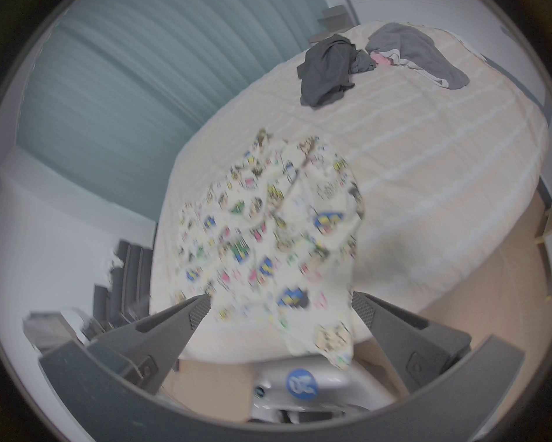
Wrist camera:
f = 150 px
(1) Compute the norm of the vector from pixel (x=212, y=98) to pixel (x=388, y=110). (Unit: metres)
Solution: About 1.484 metres.
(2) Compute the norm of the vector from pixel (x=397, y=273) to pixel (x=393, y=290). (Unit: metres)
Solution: About 0.024 metres.
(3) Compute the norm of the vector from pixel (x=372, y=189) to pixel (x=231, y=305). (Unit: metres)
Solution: About 0.347 metres.
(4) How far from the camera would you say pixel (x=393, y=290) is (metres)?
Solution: About 0.162 metres.
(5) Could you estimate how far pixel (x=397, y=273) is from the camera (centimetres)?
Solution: About 16.6 centimetres.
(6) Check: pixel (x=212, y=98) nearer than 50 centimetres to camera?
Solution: Nope.
